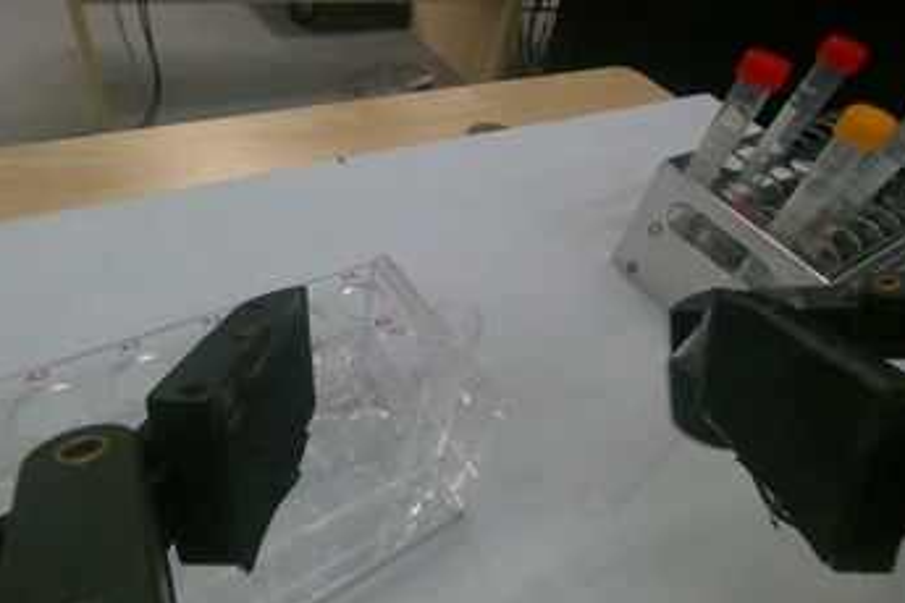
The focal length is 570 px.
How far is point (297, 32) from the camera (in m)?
2.105
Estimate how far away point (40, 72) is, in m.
1.631
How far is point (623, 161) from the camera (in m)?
0.443
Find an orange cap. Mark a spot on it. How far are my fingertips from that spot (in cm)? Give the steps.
Where the fingertips would meet: at (498, 324), depth: about 11.2 cm
Orange cap: at (866, 124), depth: about 24.7 cm
Forward = object depth - fingertip depth = 24.7 - 11.2 = 13.5 cm
Right of the fingertips: about 17.3 cm
Down from the fingertips: about -8.5 cm
Distance = sqrt(forward^2 + right^2 + down^2) = sqrt(13.5^2 + 17.3^2 + (-8.5)^2) = 23.5 cm
